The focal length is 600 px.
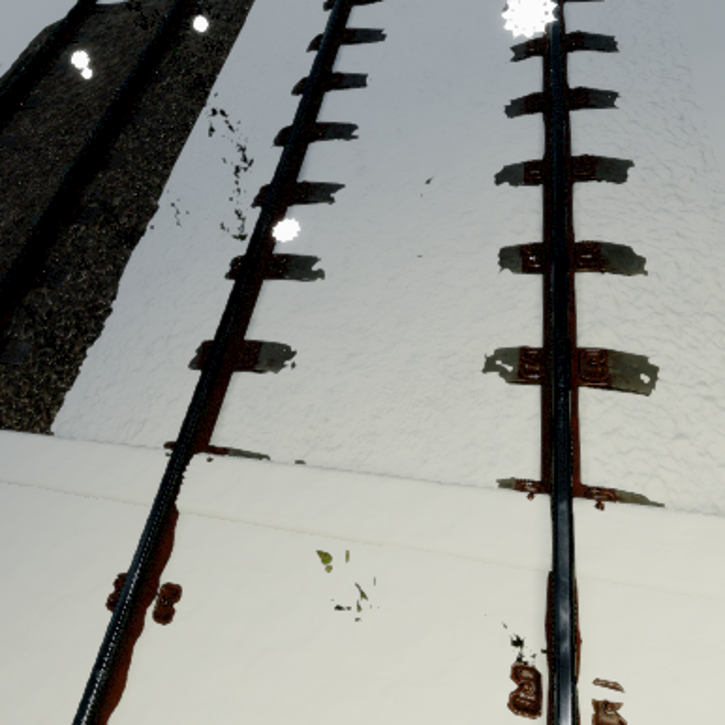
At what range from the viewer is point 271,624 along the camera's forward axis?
305 centimetres

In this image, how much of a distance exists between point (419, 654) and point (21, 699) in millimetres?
2098

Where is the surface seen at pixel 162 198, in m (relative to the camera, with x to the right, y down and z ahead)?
(-1.95, -1.60, 5.52)

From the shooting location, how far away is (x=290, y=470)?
3447mm

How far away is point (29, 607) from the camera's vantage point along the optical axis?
334 cm

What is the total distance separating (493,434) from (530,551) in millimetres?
651

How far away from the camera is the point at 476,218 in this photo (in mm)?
4306

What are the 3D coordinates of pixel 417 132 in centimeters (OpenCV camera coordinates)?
(44, -193, 500)

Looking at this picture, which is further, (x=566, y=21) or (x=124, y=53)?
(x=124, y=53)

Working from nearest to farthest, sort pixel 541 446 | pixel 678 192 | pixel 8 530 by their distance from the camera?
pixel 541 446, pixel 8 530, pixel 678 192

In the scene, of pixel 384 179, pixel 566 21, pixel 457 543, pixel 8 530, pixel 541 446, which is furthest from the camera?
pixel 566 21

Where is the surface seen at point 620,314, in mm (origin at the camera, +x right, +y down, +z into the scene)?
(1461, -292, 3706)

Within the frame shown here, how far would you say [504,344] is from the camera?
3.71 metres

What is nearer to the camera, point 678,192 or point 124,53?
point 678,192

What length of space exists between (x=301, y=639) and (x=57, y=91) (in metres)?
7.60

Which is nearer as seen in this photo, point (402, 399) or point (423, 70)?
point (402, 399)

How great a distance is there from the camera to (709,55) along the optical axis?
500 centimetres

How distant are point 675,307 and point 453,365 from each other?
1.28 meters

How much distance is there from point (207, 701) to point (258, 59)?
6.15 meters

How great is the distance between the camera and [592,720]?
2.63m

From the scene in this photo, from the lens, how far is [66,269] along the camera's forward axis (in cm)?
512

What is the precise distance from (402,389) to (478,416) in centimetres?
47

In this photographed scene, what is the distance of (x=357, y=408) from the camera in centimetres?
368
